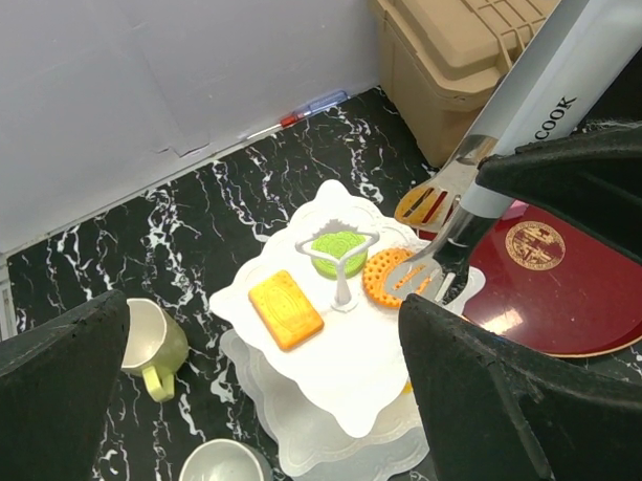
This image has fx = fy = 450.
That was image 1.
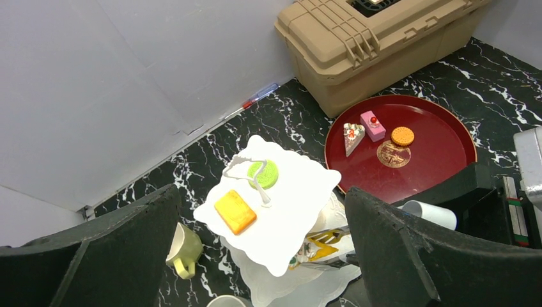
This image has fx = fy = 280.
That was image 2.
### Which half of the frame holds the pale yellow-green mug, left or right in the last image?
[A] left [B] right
[A] left

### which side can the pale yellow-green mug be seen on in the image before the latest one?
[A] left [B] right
[A] left

